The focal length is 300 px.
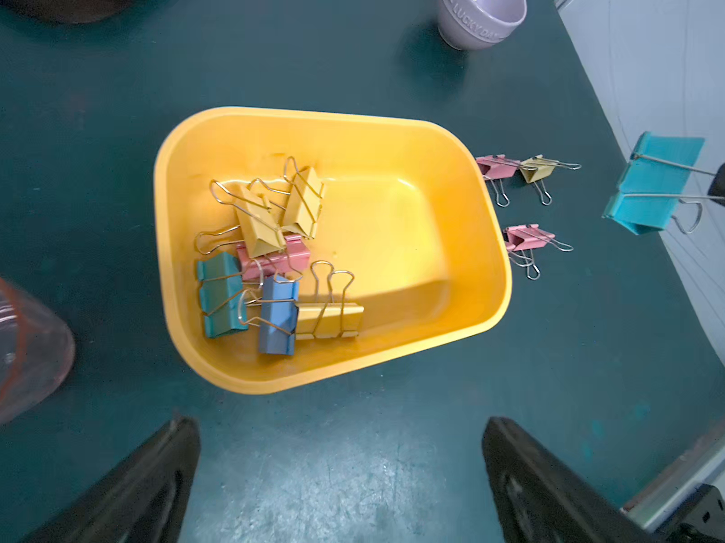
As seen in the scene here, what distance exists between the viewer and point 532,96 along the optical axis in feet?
1.495

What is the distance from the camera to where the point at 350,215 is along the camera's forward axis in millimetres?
274

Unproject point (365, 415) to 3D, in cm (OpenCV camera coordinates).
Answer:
(0.1, 10.5, 24.1)

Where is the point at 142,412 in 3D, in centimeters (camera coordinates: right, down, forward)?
(-13.7, 8.2, 18.2)

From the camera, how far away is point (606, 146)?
0.509 meters

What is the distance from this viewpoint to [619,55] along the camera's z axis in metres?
0.543

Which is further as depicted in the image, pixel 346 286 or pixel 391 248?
pixel 391 248

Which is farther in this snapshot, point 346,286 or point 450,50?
point 450,50

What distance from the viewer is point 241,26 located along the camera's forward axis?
27.8 centimetres

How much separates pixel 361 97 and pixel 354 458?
316 millimetres

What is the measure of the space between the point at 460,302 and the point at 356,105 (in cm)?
21.2

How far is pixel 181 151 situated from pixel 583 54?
2.372 feet

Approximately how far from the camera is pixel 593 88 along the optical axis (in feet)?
1.886

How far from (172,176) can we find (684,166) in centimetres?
28.4

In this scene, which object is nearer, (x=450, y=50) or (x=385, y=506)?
(x=385, y=506)

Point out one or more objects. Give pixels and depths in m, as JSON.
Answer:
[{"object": "teal binder clip", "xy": [652, 183], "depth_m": 0.181}]

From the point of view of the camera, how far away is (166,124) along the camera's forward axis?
0.227 meters

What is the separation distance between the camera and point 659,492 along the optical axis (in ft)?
1.170
